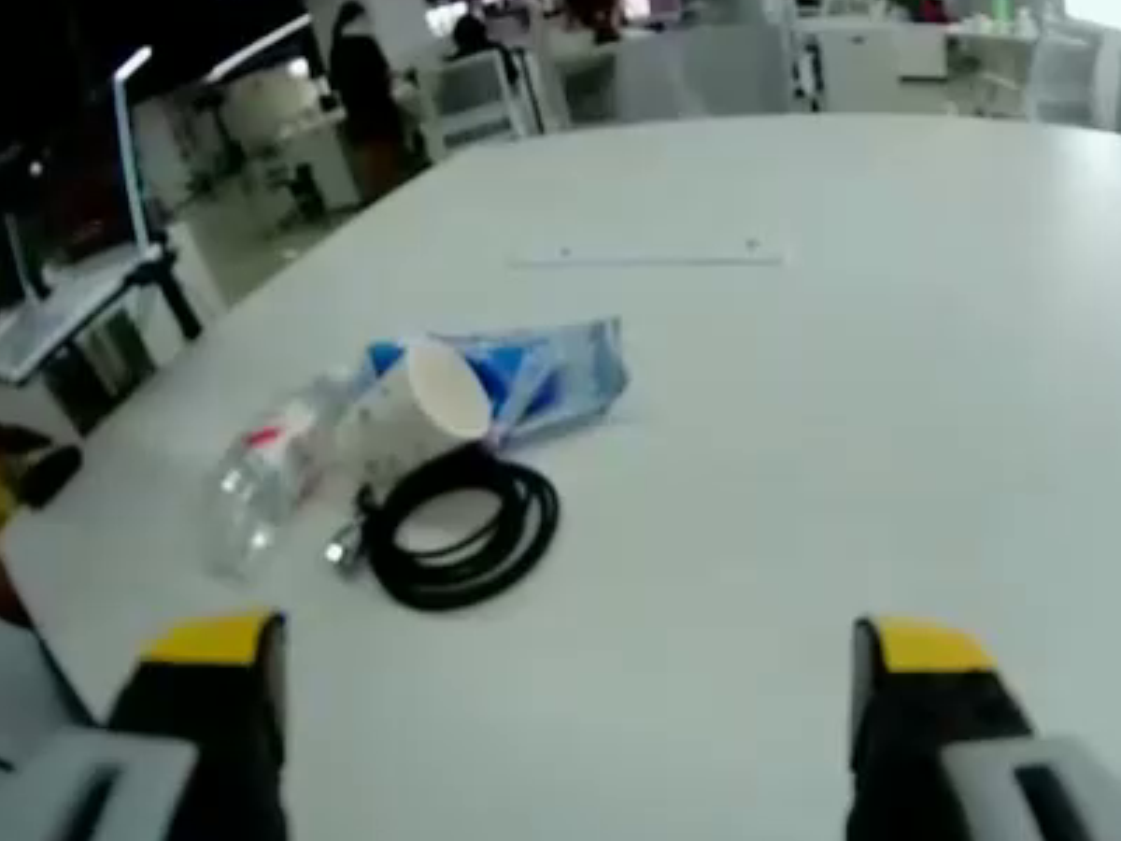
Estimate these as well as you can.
[request] Quick question, how long is the white paper cup at (x=424, y=407) in cm?
[reply] 9.5
[request] Report the point-to-point distance between the blue plastic packet at (x=553, y=379) and the white paper cup at (x=424, y=407). (in cm)
[reply] 12.5
[request] Please tell me the depth of the white paper cup at (x=424, y=407) as seen from the camera. (in cm)
[reply] 30.7
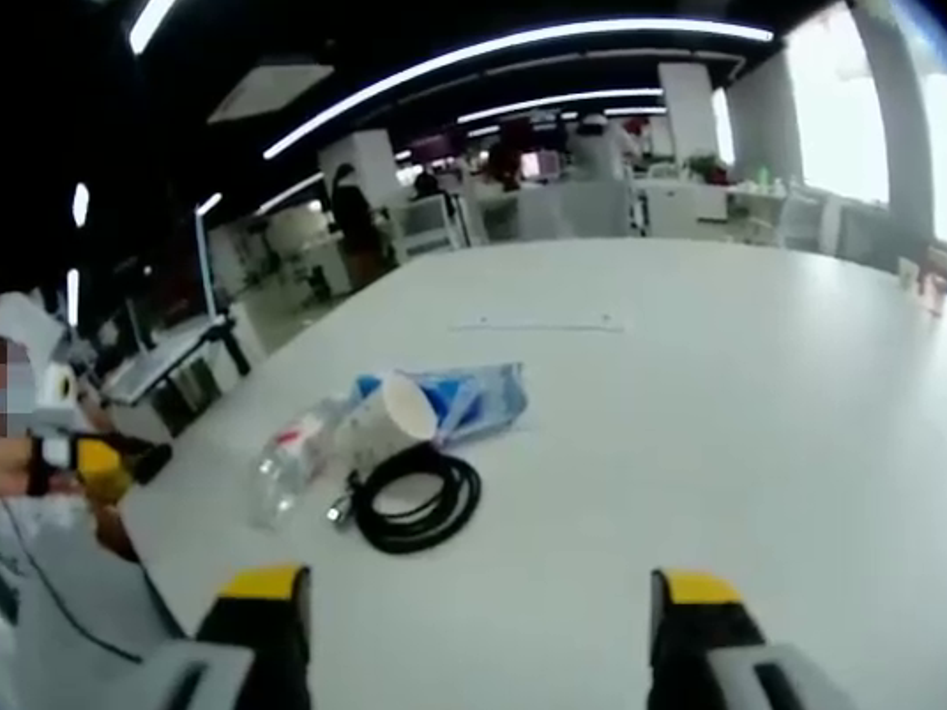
[request] Quick question, how long is the paper cup at (x=396, y=419) in cm?
[reply] 9.1
[request] Report the point-to-point distance between the blue plastic packet at (x=476, y=401) and the paper cup at (x=396, y=419). (in cm)
[reply] 12.0
[request] Please tell me the depth of the blue plastic packet at (x=476, y=401) as seen from the camera. (in cm)
[reply] 39.7
